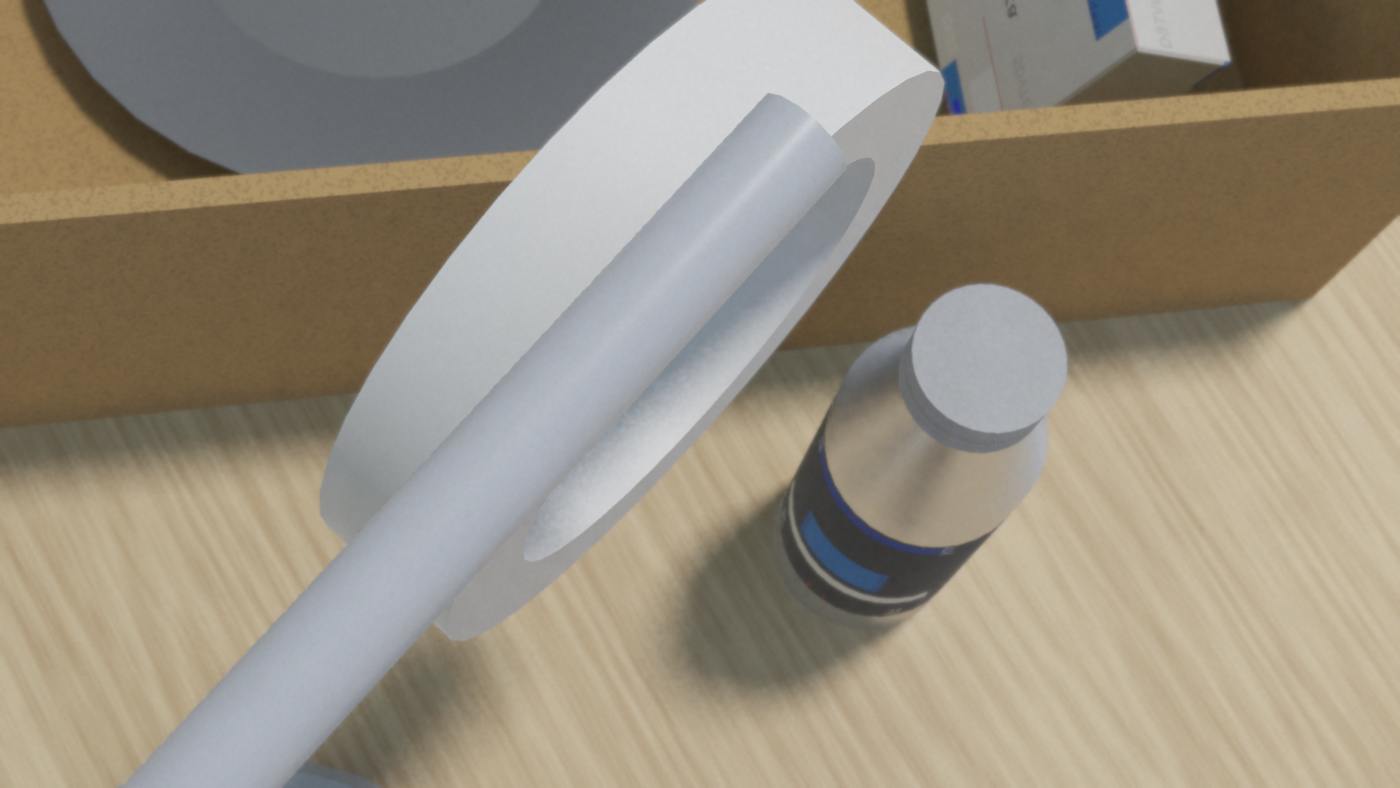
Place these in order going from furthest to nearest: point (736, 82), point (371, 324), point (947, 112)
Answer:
point (947, 112) → point (371, 324) → point (736, 82)

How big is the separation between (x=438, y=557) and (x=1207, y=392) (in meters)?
0.359

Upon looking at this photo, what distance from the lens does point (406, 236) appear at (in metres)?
0.428

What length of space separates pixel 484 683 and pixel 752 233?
0.285 metres

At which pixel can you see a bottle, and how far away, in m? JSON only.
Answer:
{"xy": [920, 457], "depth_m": 0.405}

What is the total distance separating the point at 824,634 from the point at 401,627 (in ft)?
0.973

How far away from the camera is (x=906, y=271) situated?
0.489 metres

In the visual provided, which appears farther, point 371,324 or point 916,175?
point 371,324

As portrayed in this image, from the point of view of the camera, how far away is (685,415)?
33.3 cm

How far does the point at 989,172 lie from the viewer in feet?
1.442

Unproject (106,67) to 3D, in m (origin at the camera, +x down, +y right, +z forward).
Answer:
(-0.082, -0.150, 0.517)

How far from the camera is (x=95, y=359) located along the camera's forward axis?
46.9 cm

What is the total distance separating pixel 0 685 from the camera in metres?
0.484

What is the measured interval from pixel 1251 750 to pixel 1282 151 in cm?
15.4

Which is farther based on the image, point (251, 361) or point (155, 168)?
point (155, 168)

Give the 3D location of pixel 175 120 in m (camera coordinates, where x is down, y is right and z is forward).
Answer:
(-0.069, -0.132, 0.515)

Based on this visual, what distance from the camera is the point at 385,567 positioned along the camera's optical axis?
22.0 centimetres

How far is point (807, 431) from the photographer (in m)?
0.526
